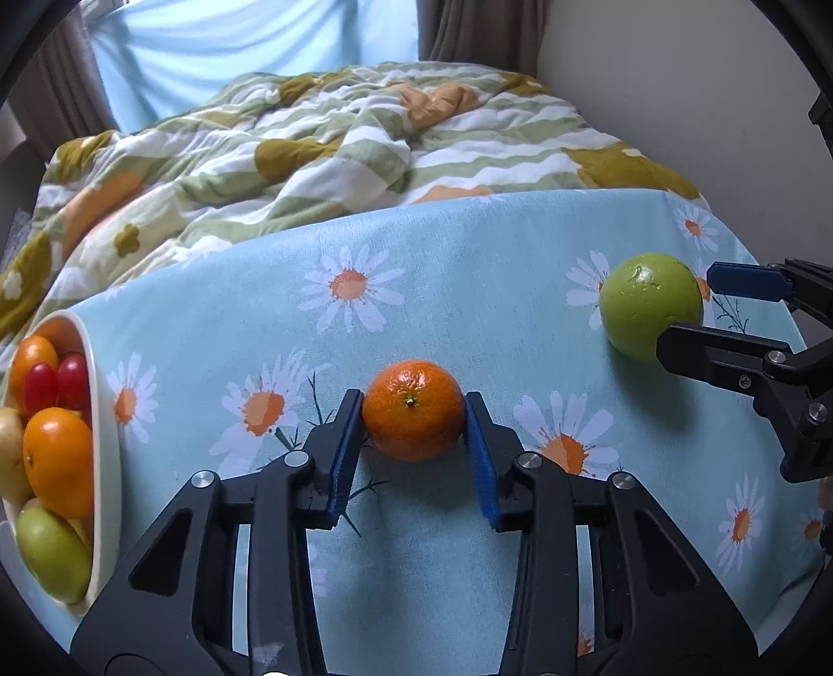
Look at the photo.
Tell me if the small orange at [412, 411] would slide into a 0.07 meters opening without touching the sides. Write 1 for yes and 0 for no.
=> 1
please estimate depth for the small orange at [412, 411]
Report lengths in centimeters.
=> Its depth is about 10.0 centimeters.
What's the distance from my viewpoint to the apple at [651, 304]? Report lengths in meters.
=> Somewhere near 0.107 meters.
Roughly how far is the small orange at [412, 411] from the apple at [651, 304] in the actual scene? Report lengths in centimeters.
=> They're about 10.6 centimeters apart.
